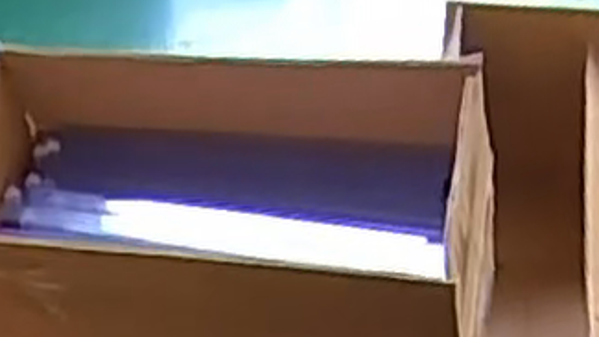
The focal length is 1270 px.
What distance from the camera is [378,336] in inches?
42.39

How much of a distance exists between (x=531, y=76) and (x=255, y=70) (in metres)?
0.571

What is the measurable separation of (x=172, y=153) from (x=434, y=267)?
297 millimetres

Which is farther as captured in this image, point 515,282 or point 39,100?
point 515,282

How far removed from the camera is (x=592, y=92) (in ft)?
5.343

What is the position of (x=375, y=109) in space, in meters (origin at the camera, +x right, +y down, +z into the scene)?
(0.071, -0.056, 1.225)

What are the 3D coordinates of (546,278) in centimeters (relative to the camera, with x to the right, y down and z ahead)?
(32.3, 14.5, 171.1)

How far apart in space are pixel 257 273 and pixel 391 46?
1602 millimetres

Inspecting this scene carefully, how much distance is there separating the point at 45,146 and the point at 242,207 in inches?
8.65

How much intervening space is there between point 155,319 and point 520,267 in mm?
724

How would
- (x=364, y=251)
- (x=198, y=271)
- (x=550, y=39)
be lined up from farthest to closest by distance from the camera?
(x=550, y=39) > (x=364, y=251) > (x=198, y=271)

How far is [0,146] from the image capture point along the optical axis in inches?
48.75

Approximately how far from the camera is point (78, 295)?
1.096 metres

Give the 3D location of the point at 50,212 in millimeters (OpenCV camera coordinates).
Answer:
(-246, 44, 1246)

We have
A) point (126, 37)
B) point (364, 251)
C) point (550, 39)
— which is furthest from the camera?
point (126, 37)

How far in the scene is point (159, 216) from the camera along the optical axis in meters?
1.245

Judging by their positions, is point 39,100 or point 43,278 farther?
point 39,100

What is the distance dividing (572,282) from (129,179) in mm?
701

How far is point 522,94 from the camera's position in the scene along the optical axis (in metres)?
1.682

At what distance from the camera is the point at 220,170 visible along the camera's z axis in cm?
129.4

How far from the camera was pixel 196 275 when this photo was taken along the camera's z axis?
104.4 centimetres

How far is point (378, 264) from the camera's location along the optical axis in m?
1.182
